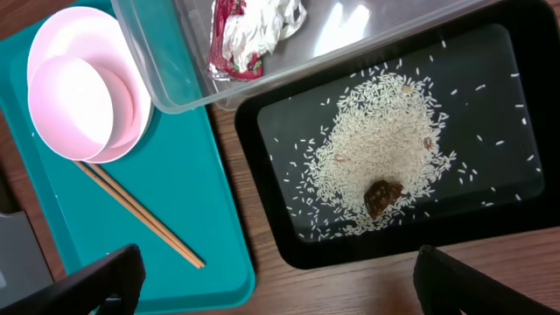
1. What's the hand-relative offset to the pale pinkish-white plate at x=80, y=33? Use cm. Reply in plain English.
24.8 cm to the left, 6.5 cm up and 31.0 cm forward in the hand's frame.
